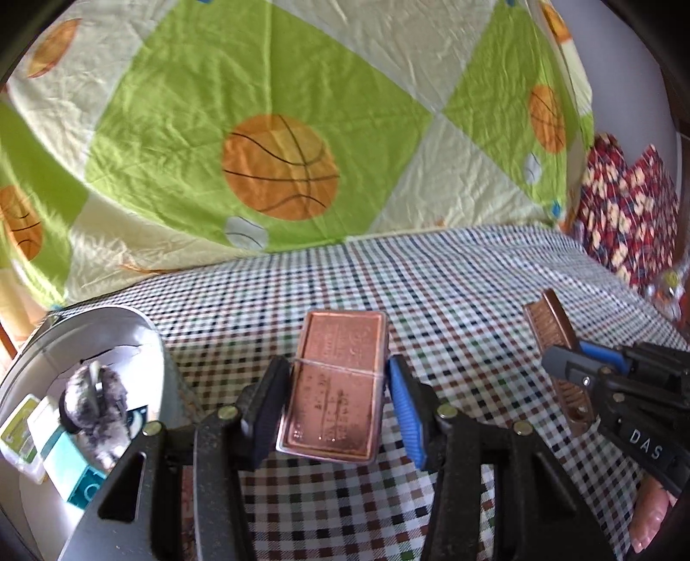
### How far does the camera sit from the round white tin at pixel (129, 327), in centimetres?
19.2

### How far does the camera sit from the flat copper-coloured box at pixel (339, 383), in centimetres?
11.0

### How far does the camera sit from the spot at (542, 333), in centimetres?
12.9

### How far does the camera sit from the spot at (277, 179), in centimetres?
32.4

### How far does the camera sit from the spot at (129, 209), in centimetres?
28.6

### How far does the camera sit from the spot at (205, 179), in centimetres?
29.5

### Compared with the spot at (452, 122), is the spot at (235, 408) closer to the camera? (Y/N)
Y

